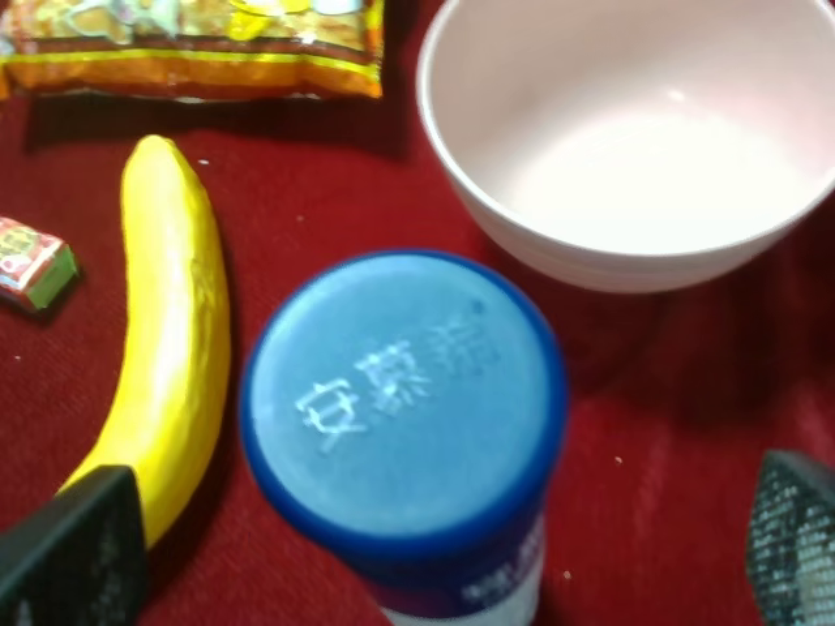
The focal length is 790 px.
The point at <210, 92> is 0.017m above the table.
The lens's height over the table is 0.272m.
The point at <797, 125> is 0.041m above the table.
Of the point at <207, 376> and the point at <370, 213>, the point at <207, 376> is higher.
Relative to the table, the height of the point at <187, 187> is 0.028m.
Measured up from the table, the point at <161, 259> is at 0.034m.
